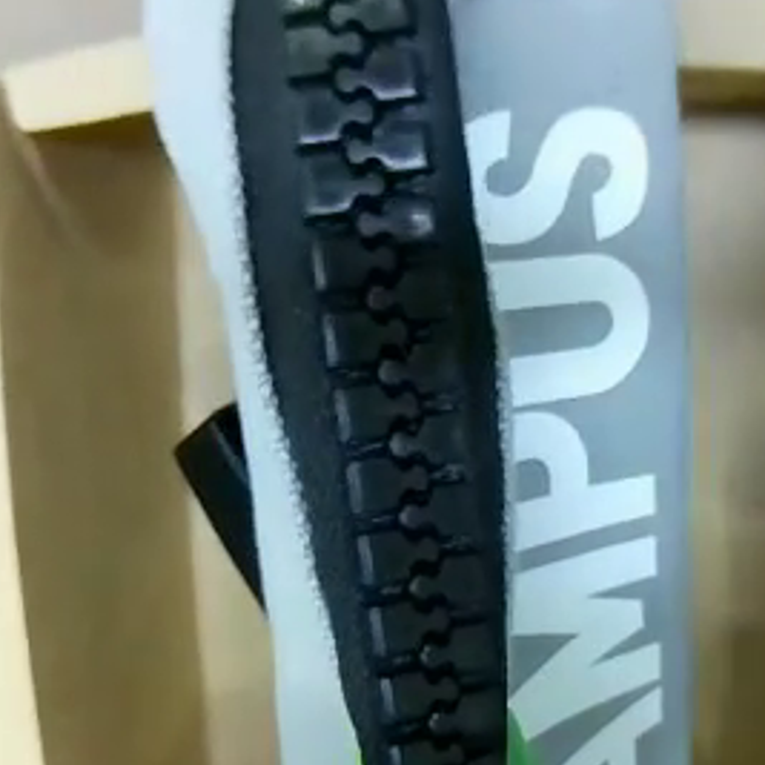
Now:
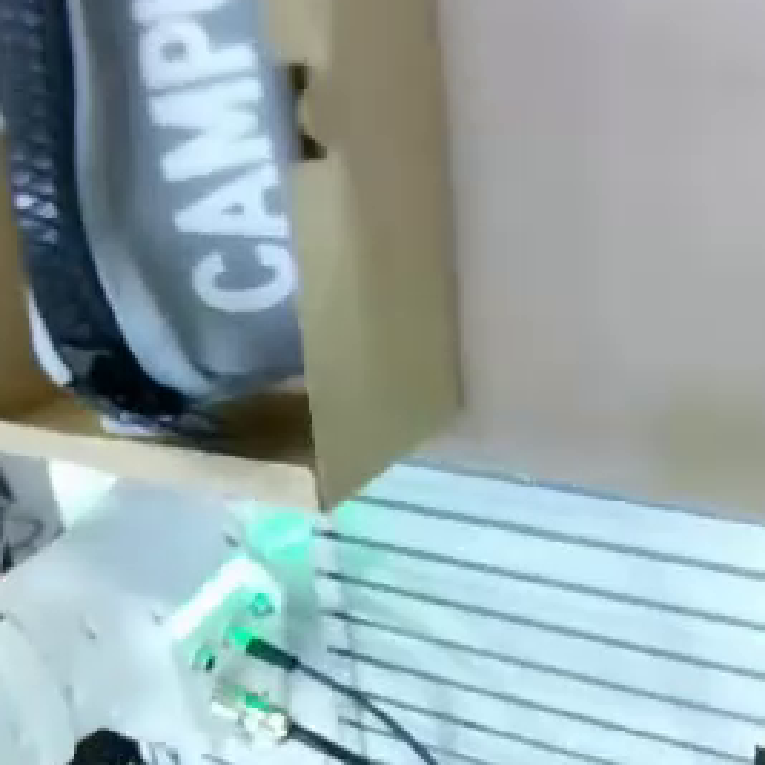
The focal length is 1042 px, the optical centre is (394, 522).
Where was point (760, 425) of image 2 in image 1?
out of view
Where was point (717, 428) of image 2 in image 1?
out of view
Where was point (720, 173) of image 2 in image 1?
out of view
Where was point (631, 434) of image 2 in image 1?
out of view
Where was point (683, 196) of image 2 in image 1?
out of view
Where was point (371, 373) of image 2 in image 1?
out of view
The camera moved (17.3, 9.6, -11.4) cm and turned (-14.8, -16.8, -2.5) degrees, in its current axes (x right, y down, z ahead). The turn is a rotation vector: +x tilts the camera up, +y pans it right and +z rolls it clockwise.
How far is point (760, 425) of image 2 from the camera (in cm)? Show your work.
In image 1: out of view, so can't triangulate
Depth ~ 32.0 cm
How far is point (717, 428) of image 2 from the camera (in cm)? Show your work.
In image 1: out of view, so can't triangulate
Depth ~ 32.8 cm
